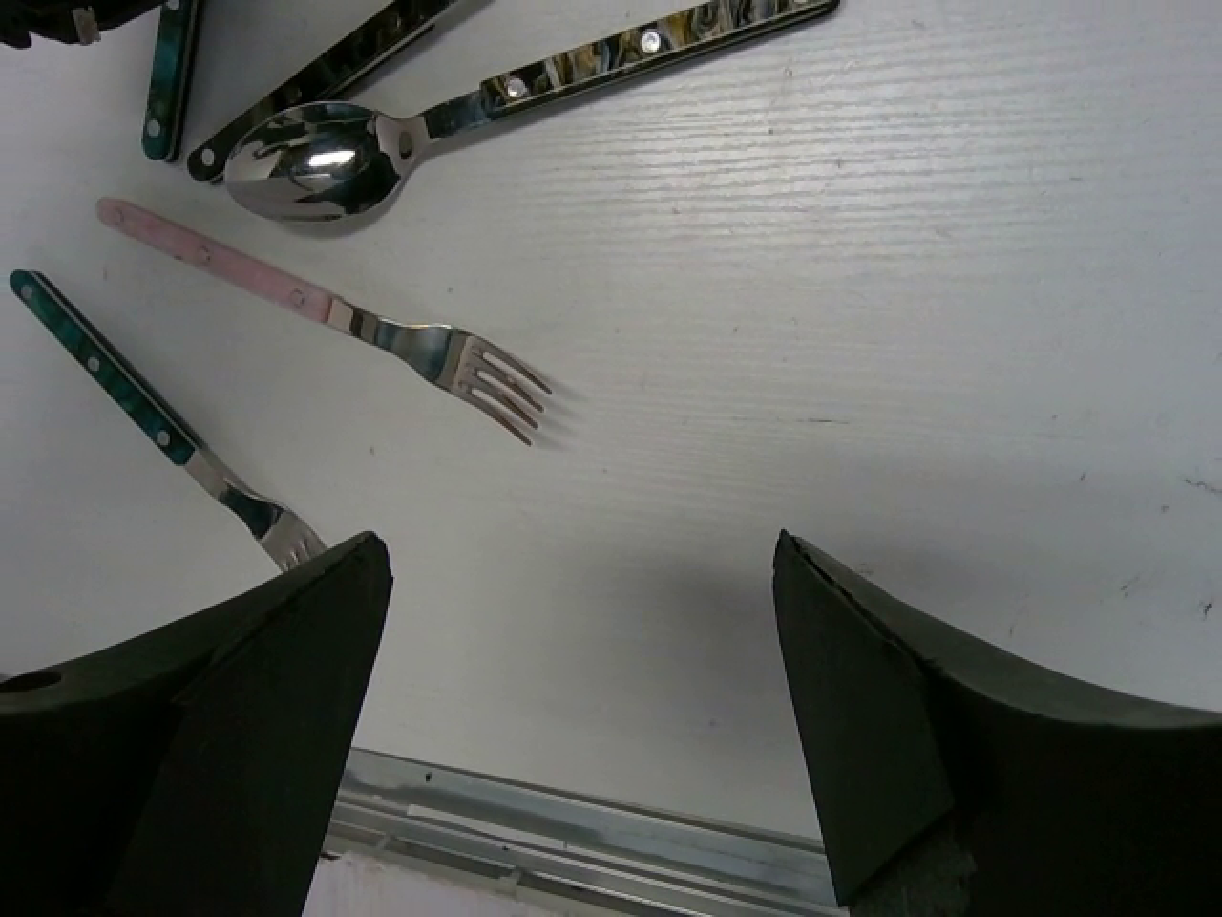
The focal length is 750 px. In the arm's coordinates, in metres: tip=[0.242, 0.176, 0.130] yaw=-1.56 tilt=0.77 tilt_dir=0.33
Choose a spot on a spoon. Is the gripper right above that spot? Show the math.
Spoon: at (325, 161)
Where the gripper would land: (695, 465)
Error right in the picture: about -0.125 m
Error up in the picture: about 0.103 m
Picture right, in the arm's axes = (cos(yaw), sin(yaw)) = (cos(-1.56), sin(-1.56)) = (0.011, -1.000)
Picture up, in the arm's axes = (-sin(yaw), cos(yaw)) = (1.000, 0.011)
Move = error right * picture right + error up * picture up = -0.125 * (0.011, -1.000) + 0.103 * (1.000, 0.011) = (0.102, 0.126) m
Target = tip + move = (0.242, 0.176) + (0.102, 0.126) = (0.344, 0.302) m
Distance to move = sqrt(0.102^2 + 0.126^2) = 0.162 m
Lined up (within 0.02 m)? 0.162 >= 0.02, so no
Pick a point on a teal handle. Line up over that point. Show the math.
Teal handle: at (35, 291)
Where the gripper would land: (695, 465)
Error right in the picture: about -0.287 m
Error up in the picture: about 0.064 m
Picture right, in the arm's axes = (cos(yaw), sin(yaw)) = (cos(-1.56), sin(-1.56)) = (0.011, -1.000)
Picture up, in the arm's axes = (-sin(yaw), cos(yaw)) = (1.000, 0.011)
Move = error right * picture right + error up * picture up = -0.287 * (0.011, -1.000) + 0.064 * (1.000, 0.011) = (0.061, 0.288) m
Target = tip + move = (0.242, 0.176) + (0.061, 0.288) = (0.303, 0.464) m
Distance to move = sqrt(0.061^2 + 0.288^2) = 0.294 m
Lined up before moving (within 0.02 m)? 0.294 >= 0.02, so no
